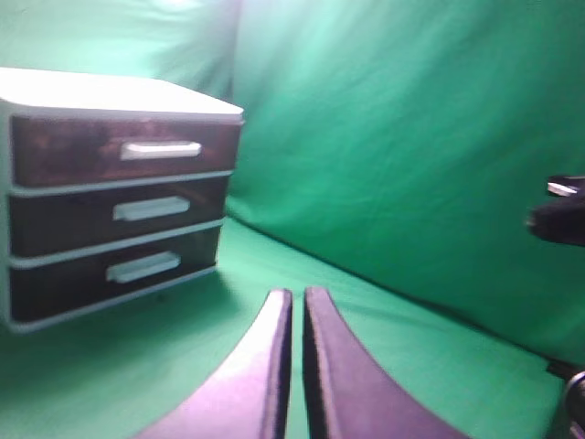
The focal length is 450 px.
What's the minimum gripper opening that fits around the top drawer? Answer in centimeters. approximately 7.5 centimetres
